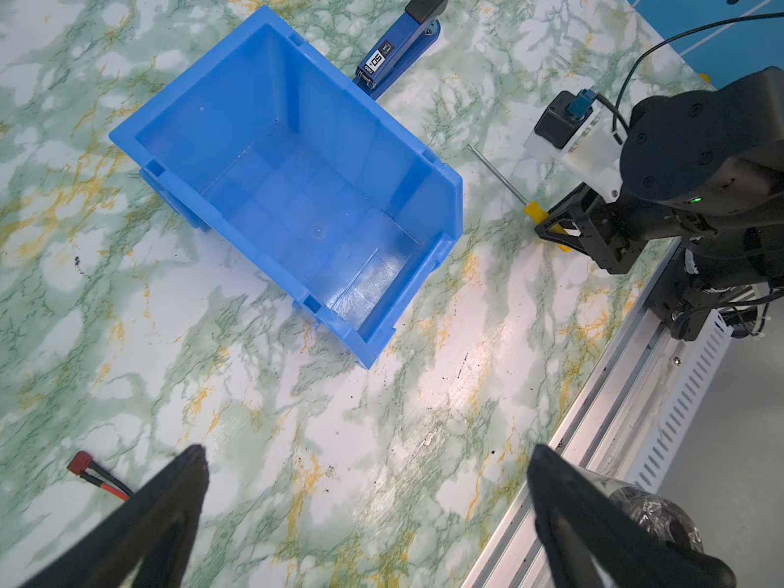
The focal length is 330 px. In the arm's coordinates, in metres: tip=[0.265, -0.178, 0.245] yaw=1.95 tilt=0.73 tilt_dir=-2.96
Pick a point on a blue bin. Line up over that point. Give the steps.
Blue bin: pixel (262, 143)
Where the gripper would land: (315, 393)
Gap right in the picture ~ -0.064 m
Gap up in the picture ~ 0.239 m
Picture right, in the arm's axes = (cos(yaw), sin(yaw)) = (cos(1.95), sin(1.95)) = (-0.370, 0.929)
Picture up, in the arm's axes = (-sin(yaw), cos(yaw)) = (-0.929, -0.370)
Move = gap right * picture right + gap up * picture up = -0.064 * (-0.370, 0.929) + 0.239 * (-0.929, -0.370) = (-0.198, -0.148) m
Target = tip + move = (0.265, -0.178) + (-0.198, -0.148) = (0.067, -0.326) m
Length of the move = sqrt((-0.198)**2 + (-0.148)**2) = 0.247 m
Already lined up (within 0.02 m)? 0.247 >= 0.02, so no
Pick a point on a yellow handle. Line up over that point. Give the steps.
Yellow handle: pixel (536, 213)
Where the gripper would land: (315, 393)
Gap right in the picture ~ 0.246 m
Gap up in the picture ~ 0.182 m
Picture right, in the arm's axes = (cos(yaw), sin(yaw)) = (cos(1.95), sin(1.95)) = (-0.370, 0.929)
Picture up, in the arm's axes = (-sin(yaw), cos(yaw)) = (-0.929, -0.370)
Move = gap right * picture right + gap up * picture up = 0.246 * (-0.370, 0.929) + 0.182 * (-0.929, -0.370) = (-0.260, 0.161) m
Target = tip + move = (0.265, -0.178) + (-0.260, 0.161) = (0.005, -0.017) m
Length of the move = sqrt((-0.260)**2 + 0.161**2) = 0.306 m
Already lined up (within 0.02 m)? 0.306 >= 0.02, so no
